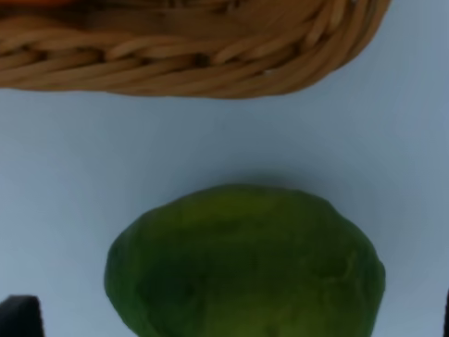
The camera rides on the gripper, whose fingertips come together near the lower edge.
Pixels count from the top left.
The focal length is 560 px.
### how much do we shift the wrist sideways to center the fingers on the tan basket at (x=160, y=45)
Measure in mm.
About 20 mm left.

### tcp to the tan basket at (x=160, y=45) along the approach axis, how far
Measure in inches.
About 1.5 in.

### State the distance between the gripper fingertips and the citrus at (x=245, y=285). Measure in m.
Distance is 0.022 m.

